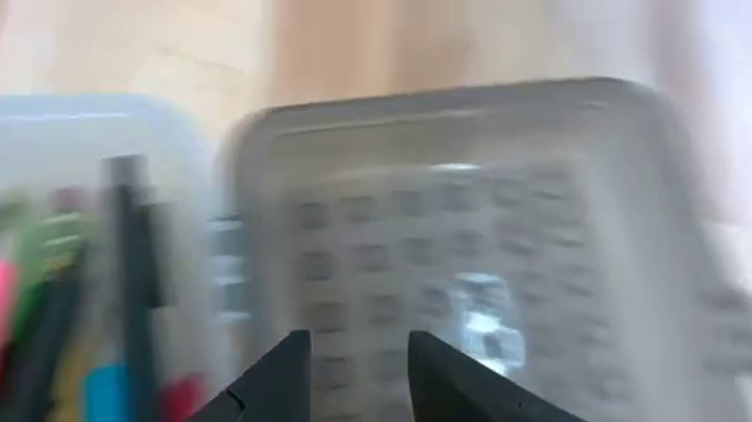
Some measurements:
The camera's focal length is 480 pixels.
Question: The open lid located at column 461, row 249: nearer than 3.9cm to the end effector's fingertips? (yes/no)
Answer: no

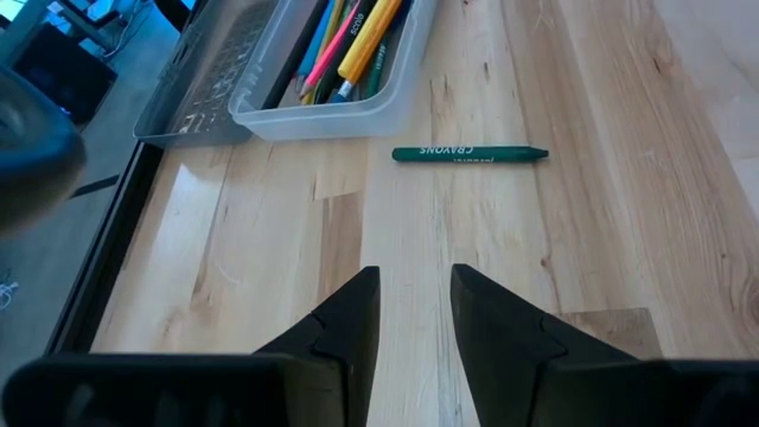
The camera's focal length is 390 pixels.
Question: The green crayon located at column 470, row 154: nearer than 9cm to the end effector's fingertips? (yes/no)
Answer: no

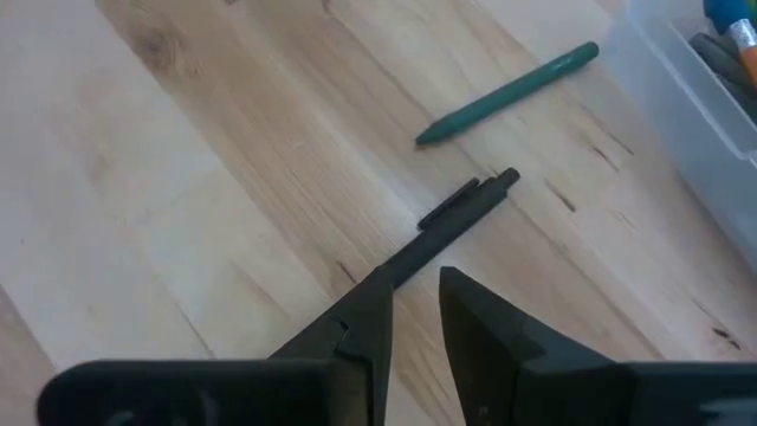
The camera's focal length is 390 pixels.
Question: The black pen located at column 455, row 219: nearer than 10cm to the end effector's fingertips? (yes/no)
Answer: yes

